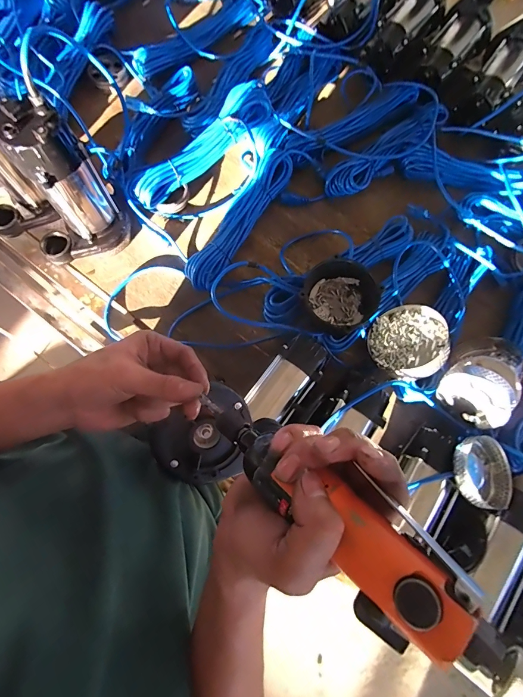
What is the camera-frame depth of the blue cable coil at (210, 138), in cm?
68.8
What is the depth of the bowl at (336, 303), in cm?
60.2
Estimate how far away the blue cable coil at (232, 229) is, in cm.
67.9
